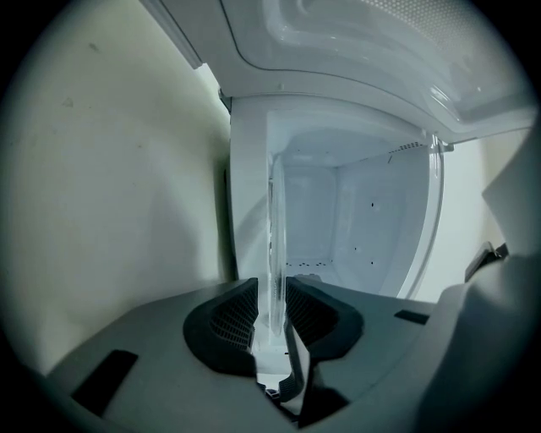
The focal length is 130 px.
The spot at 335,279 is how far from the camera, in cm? Somewhere near 30.0 cm.
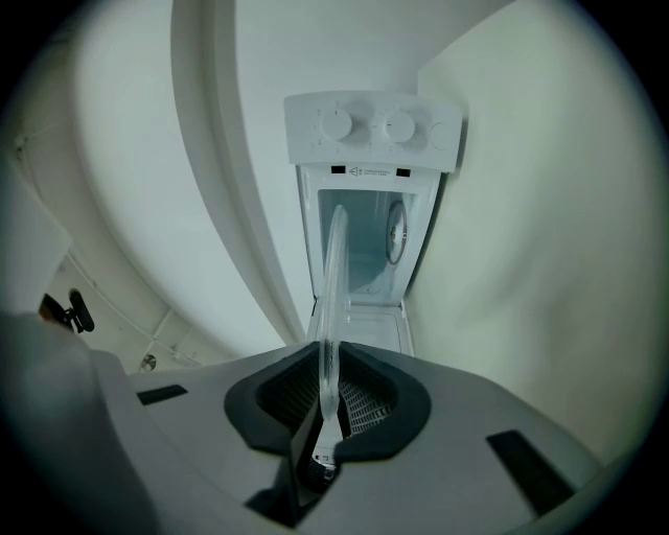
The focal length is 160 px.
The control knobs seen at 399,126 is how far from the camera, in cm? Somewhere near 14.6 cm.
